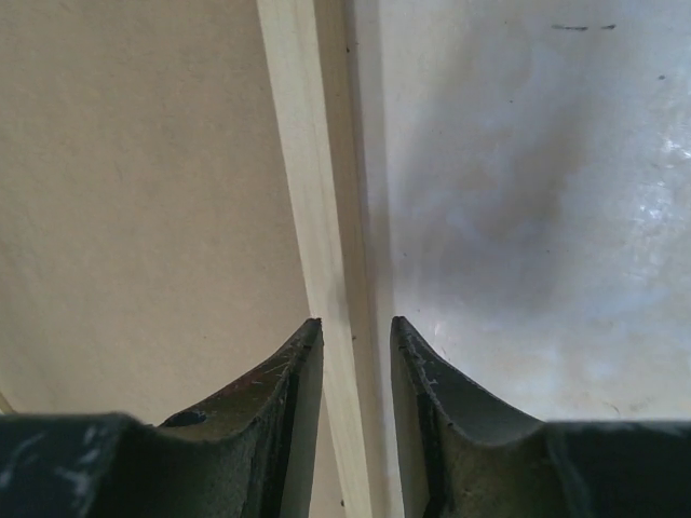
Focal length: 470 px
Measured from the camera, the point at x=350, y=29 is 119 mm away.
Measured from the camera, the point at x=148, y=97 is 157 mm away.
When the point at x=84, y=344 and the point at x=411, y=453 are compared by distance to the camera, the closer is the point at x=411, y=453.
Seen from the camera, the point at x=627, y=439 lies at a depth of 31 mm.
